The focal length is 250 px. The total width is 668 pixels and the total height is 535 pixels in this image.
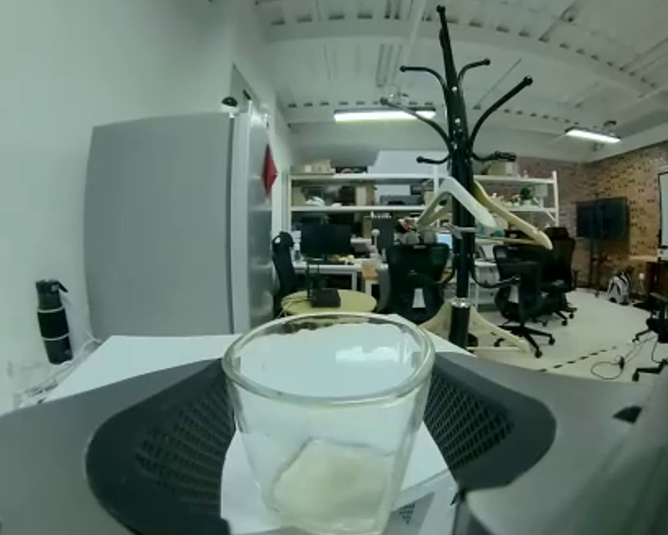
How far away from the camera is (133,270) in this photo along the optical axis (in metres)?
0.594

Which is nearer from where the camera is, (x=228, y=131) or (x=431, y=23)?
(x=228, y=131)

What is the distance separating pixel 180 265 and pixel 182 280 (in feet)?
0.133

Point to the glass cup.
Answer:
[328, 424]

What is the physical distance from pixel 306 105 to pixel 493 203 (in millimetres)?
3352

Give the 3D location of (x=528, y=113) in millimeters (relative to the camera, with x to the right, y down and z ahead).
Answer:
(3007, -2242, 2745)

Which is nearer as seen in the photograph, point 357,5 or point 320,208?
point 357,5

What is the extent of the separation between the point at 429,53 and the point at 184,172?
2.562m

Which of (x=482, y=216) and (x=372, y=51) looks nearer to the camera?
(x=482, y=216)

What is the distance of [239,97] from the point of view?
1241mm

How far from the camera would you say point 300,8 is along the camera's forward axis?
4.304ft

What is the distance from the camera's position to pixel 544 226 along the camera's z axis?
3.098 metres

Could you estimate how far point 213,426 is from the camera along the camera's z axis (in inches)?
3.01

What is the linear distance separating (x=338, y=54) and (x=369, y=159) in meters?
1.648

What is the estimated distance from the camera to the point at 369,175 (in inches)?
118.89

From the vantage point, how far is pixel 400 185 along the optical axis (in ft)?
10.871

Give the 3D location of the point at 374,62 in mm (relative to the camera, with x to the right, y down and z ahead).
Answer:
(433, -2112, 2027)

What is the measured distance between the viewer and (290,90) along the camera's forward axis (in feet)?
8.450
